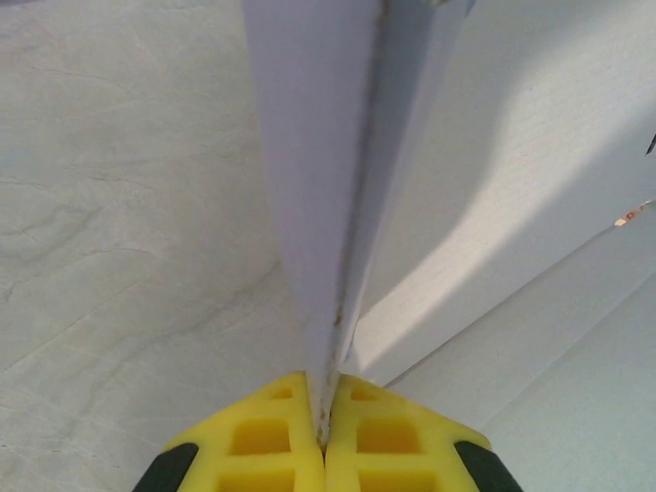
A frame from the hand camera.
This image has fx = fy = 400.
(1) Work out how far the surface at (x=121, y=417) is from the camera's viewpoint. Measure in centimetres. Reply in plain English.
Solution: 26.0 cm, roughly.
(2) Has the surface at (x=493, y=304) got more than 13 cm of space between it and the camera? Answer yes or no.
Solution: Yes
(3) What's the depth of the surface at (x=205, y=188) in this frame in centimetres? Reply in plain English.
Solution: I'd say 32.2 cm.
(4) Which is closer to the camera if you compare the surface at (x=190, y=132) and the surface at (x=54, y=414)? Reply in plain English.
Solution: Pretty sure it's the surface at (x=54, y=414).
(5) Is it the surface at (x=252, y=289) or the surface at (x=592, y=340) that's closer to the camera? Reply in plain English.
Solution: That would be the surface at (x=592, y=340).
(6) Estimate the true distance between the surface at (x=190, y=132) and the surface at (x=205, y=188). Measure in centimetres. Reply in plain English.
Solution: Roughly 5.5 cm.
